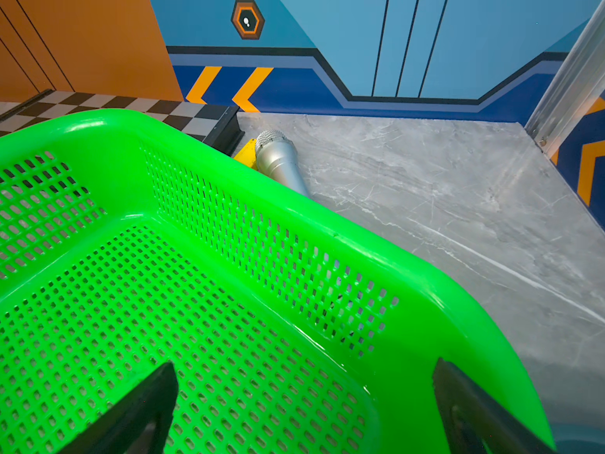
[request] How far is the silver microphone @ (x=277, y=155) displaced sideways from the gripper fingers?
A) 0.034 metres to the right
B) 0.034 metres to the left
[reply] B
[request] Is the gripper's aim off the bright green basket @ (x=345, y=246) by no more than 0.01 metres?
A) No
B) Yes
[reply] A
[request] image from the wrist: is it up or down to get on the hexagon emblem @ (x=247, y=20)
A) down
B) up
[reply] B
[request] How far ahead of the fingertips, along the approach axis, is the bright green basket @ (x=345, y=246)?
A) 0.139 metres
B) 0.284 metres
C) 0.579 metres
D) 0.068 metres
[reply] D
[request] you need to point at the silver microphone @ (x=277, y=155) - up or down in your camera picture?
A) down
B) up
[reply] B
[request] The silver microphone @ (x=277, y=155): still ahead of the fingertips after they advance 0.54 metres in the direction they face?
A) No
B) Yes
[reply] A
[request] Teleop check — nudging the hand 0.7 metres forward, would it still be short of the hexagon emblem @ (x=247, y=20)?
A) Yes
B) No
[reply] B
